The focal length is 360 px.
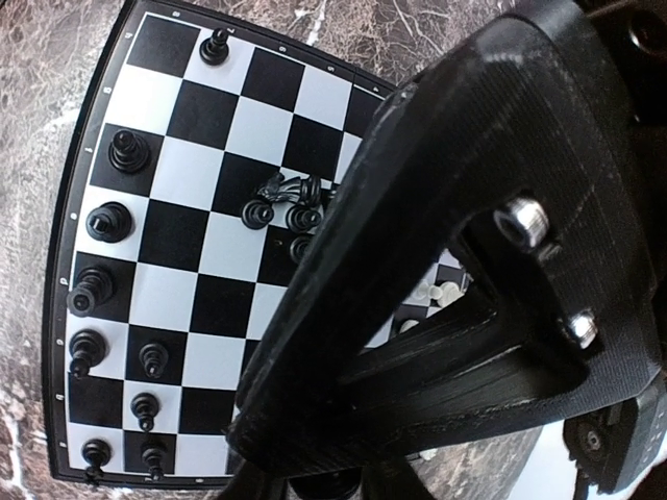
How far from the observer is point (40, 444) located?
14.7cm

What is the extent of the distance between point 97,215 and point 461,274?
0.243m

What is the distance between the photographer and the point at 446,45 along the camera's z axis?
257mm

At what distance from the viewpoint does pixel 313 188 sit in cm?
17.9

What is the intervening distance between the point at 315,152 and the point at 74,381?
0.595ft

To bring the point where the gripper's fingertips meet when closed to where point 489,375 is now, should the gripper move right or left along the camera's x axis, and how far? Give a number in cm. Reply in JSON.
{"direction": "right", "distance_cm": 2.9}

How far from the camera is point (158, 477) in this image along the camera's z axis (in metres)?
0.148

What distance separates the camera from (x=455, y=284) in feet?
0.812

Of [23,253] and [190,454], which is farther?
[190,454]

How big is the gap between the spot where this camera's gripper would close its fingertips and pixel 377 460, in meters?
0.037

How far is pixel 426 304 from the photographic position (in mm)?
244

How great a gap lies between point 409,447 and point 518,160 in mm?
51

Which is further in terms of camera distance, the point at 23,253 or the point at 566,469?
the point at 566,469

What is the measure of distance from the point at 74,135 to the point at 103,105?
20 mm

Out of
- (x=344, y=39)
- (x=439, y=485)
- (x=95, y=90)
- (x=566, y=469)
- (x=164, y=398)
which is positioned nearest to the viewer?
(x=95, y=90)

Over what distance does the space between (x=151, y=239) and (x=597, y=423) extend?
19.7cm

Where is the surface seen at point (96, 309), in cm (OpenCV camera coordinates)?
(-11.1, 2.9, 14.9)

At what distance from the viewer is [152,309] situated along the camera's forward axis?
0.163 meters

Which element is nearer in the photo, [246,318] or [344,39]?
[246,318]

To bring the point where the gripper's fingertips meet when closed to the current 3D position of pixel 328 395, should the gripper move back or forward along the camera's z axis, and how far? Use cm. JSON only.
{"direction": "back", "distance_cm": 4.0}

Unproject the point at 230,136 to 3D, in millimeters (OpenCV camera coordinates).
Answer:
(-47, -58, 173)

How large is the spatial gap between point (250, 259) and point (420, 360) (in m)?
0.131

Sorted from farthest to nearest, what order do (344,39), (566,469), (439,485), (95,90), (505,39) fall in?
1. (566,469)
2. (439,485)
3. (344,39)
4. (95,90)
5. (505,39)

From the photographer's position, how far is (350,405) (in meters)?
0.063

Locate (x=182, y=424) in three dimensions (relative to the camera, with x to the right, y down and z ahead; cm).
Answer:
(-7.9, 9.8, 17.4)

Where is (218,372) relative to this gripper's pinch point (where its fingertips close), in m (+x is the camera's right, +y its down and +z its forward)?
(-0.058, 0.014, 0.088)

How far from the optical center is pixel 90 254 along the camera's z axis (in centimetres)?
14.6
